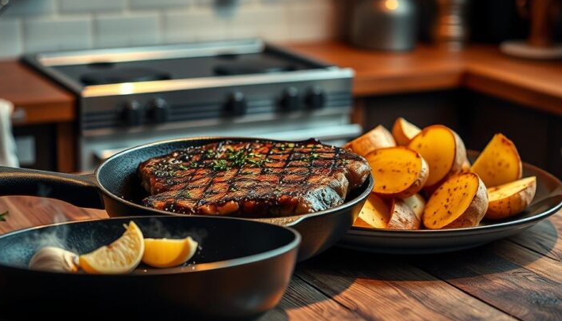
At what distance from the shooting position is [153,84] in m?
2.51

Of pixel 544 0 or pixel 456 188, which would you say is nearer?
pixel 456 188

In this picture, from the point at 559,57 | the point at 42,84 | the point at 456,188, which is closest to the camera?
the point at 456,188

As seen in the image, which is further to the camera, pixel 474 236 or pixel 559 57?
pixel 559 57

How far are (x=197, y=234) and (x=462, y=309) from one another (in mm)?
320

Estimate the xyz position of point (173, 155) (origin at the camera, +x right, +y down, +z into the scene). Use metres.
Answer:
(-0.14, -0.01, 1.28)

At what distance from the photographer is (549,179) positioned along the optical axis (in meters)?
1.43

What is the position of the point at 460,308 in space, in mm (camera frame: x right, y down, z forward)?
(207, 171, 1111)

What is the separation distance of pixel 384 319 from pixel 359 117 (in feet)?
6.00

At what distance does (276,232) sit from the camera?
1007mm

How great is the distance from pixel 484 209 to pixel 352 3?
2.23 meters

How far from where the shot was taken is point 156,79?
2607 mm

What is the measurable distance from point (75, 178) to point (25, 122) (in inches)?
51.8

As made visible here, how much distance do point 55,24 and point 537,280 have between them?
2.09 m

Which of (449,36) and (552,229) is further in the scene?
(449,36)

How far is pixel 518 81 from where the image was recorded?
109 inches

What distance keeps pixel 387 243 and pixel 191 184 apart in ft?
0.86

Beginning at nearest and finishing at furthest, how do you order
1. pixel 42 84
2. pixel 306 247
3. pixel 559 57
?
1. pixel 306 247
2. pixel 42 84
3. pixel 559 57

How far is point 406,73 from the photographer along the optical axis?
9.35ft

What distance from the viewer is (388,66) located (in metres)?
2.94

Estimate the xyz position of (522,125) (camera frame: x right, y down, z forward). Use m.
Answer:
(0.70, -0.10, 2.79)

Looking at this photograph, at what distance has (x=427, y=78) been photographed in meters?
2.89

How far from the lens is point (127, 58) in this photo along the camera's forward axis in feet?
9.73
